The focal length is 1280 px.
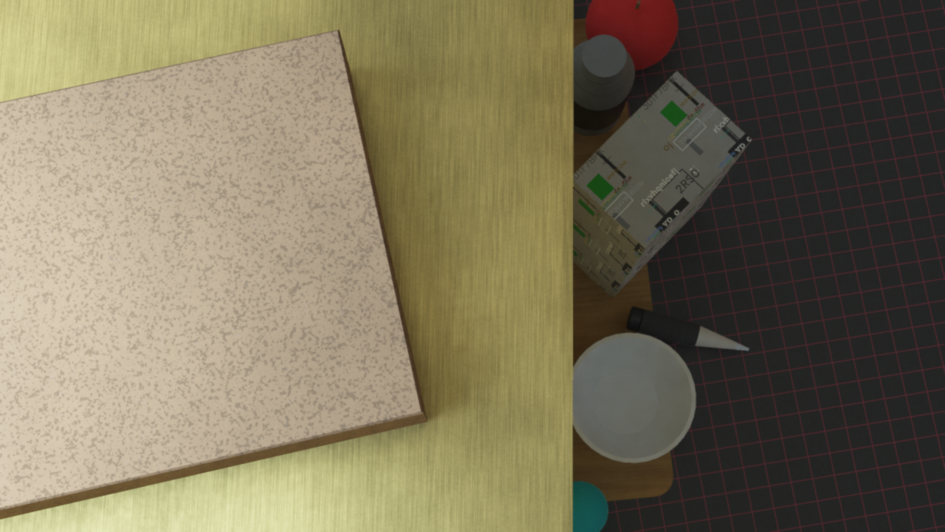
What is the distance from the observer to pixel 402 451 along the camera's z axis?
19.16 inches

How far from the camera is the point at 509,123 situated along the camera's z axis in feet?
1.677

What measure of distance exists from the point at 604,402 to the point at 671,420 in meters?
0.049

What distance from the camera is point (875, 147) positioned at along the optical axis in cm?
96.1

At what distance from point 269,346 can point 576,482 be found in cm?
47.8

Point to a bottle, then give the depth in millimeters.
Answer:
(600, 84), 875 millimeters

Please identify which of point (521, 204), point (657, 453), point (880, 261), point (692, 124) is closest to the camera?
point (521, 204)

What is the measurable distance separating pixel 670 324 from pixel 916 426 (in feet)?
0.630

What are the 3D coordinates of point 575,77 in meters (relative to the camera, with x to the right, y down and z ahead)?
(0.071, -0.130, 0.884)

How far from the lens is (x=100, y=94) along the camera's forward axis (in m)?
0.467

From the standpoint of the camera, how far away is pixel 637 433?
91.5 cm

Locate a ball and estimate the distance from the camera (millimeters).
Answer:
(588, 507), 871 millimeters

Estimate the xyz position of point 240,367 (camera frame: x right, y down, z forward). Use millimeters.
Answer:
(-81, 36, 448)

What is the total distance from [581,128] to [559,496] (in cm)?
50.1

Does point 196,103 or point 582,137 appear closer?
point 196,103

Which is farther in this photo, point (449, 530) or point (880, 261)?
point (880, 261)

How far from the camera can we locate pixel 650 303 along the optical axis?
0.938 m

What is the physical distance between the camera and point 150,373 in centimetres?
44.8

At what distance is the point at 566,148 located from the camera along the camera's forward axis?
509mm
